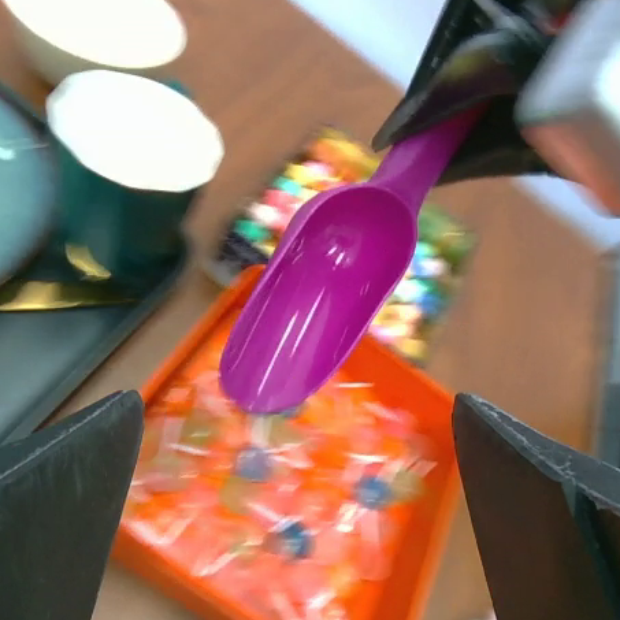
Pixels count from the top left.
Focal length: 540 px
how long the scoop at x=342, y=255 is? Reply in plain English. Probably 5.7 inches.
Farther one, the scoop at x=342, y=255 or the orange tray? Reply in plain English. The orange tray, by depth.
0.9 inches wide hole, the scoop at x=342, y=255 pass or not No
